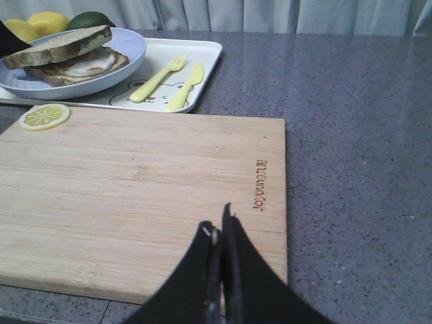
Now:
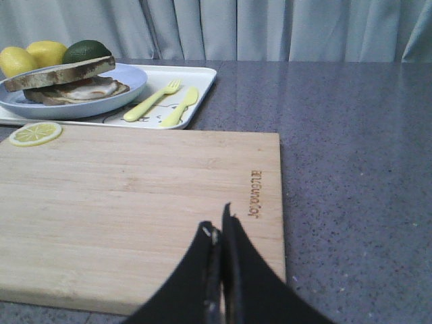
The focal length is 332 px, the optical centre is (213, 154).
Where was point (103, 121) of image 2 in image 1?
[110, 102]
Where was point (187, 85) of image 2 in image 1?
[192, 61]
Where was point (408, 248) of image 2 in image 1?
[404, 241]
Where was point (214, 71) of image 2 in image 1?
[220, 46]
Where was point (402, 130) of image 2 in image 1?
[407, 115]
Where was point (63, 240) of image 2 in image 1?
[80, 231]
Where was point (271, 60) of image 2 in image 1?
[278, 32]
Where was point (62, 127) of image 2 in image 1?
[70, 109]
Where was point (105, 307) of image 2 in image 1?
[122, 296]
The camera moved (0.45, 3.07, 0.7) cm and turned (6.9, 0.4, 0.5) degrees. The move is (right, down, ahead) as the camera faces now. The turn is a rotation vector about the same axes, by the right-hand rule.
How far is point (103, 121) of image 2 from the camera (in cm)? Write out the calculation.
In image 1: (110, 102)
Lens distortion: small
Without the rotation = (110, 102) rotated by (-6.9, -0.4, -0.5) degrees = (108, 143)
Disparity in y = 143 - 121 = 22 px
Pixels from centre = 143 - 154 = -11 px
Depth = (focal length * move down - pixels from centre * move ahead) / disparity = (332 * 3.07 - (-11) * 0.7) / 22 = (1019.24 - (-7.7)) / 22 = 1026.94 / 22 = 46.7 cm
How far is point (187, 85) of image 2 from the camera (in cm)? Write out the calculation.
In image 1: (192, 61)
Lens distortion: small
Without the rotation = (192, 61) rotated by (-6.9, -0.4, -0.5) degrees = (190, 103)
Disparity in y = 103 - 85 = 18 px
Pixels from centre = 103 - 154 = -51 px
Depth = (focal length * move down - pixels from centre * move ahead) / disparity = (332 * 3.07 - (-51) * 0.7) / 18 = (1019.24 - (-35.7)) / 18 = 1054.94 / 18 = 58.6 cm
